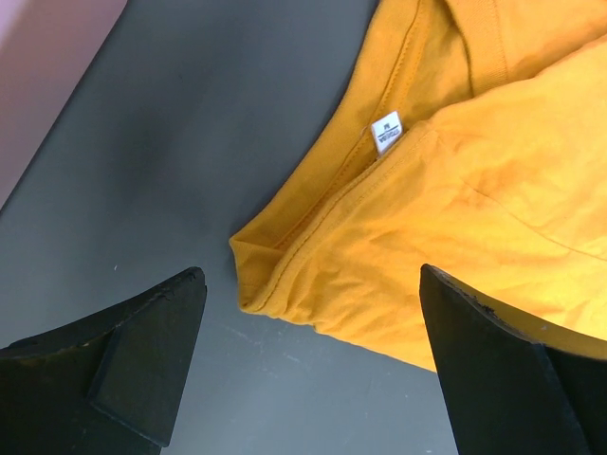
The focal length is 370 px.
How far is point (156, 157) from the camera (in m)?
0.155
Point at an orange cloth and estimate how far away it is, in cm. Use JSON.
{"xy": [489, 193], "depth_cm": 19.9}
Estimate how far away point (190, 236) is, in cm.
16.6
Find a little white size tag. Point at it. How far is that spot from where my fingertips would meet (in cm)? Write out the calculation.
Where the fingertips would meet: pixel (310, 275), depth ≈ 14.9 cm
Little white size tag: pixel (386, 130), depth ≈ 17.5 cm
Ahead = object depth − fingertip depth = 17.5 − 14.9 = 2.6 cm
Right of the fingertips ≈ 3.6 cm
Down from the fingertips ≈ -6.5 cm
Straight-line distance = √(ahead² + right² + down²) = √(2.6² + 3.6² + (-6.5)²) = 7.9 cm
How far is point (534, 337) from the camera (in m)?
0.077
